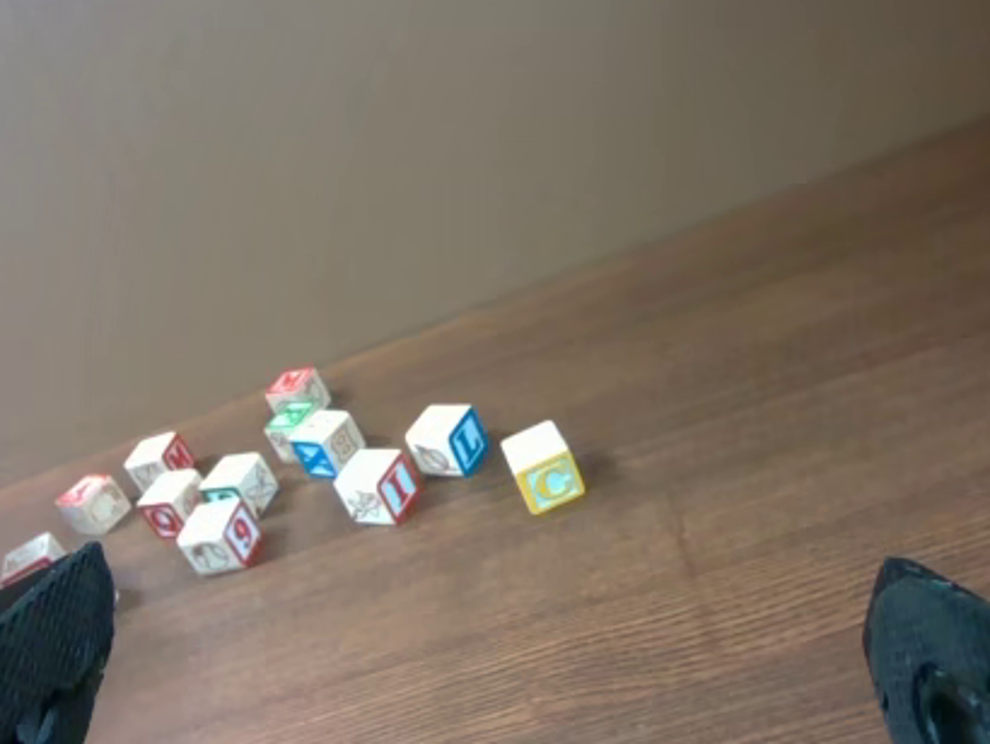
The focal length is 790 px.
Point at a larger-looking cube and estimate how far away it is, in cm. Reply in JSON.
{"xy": [537, 455], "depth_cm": 38.6}
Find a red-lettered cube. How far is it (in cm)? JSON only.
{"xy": [172, 498], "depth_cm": 48.5}
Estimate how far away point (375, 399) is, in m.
0.56
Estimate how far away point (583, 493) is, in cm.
39.3
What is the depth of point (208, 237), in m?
0.60
